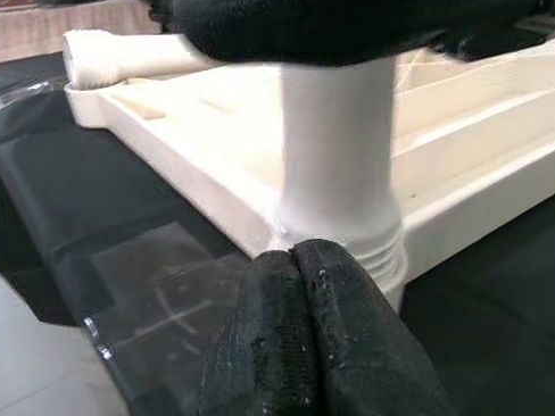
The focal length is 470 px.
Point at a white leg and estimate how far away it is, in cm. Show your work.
Pixel: (337, 198)
Opposite edges: (283, 190), (389, 184)
Size in the image = √((389 - 283)² + (190 - 184)²) = 106 px
Real size ≈ 3.4 cm
Distance from the camera = focal length · real size / size in the image = 470 · 3.4 / 106 = 15.1 cm
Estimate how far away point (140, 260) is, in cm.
21.2
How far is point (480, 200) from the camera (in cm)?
18.9
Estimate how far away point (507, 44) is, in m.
0.122
